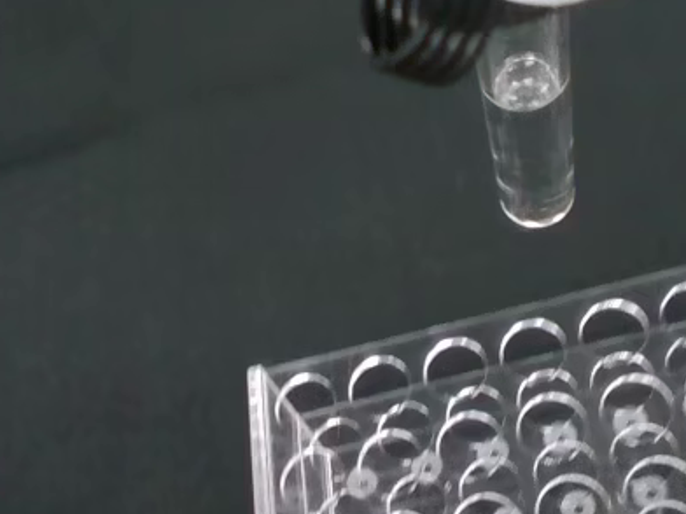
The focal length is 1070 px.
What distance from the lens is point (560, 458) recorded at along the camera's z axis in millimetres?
364

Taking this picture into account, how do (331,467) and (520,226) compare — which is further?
(520,226)

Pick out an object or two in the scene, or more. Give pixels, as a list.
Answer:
- clear glass test tube (529, 142)
- clear plastic tube rack (604, 465)

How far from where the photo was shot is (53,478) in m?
0.426

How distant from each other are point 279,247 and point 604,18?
17.5 centimetres

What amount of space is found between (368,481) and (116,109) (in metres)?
0.244

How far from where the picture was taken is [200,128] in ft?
1.647

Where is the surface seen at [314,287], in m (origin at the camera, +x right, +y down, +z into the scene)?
(-0.012, 0.013, 0.436)

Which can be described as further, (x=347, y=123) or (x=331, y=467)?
(x=347, y=123)

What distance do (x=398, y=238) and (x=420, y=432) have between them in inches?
3.53

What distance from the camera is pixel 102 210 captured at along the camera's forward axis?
1.613 feet

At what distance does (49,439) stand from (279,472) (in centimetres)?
14.4

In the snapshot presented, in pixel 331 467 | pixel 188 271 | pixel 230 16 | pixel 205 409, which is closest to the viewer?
pixel 331 467

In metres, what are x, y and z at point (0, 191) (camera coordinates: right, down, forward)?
(-0.165, -0.032, 0.517)

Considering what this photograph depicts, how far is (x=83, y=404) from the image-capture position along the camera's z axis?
439mm

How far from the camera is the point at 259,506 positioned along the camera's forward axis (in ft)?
1.040

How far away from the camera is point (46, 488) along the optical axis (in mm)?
424

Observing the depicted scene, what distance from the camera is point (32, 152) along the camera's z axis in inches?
20.66
